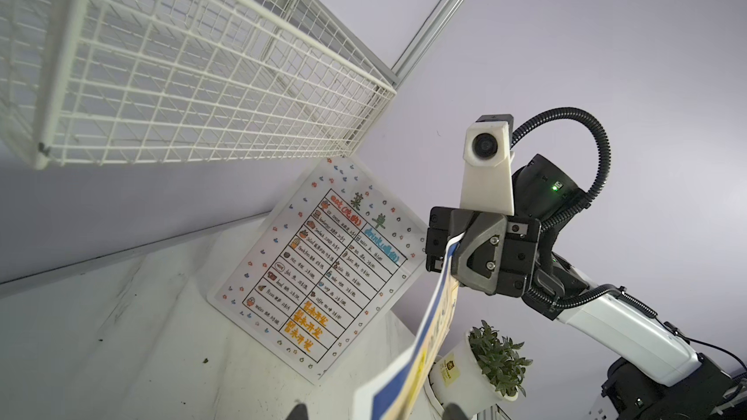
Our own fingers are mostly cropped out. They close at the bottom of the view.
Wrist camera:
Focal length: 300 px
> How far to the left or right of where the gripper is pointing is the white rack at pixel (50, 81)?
Left by 97 mm.
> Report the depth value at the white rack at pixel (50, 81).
86 mm.
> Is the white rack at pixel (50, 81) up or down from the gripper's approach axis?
Up.
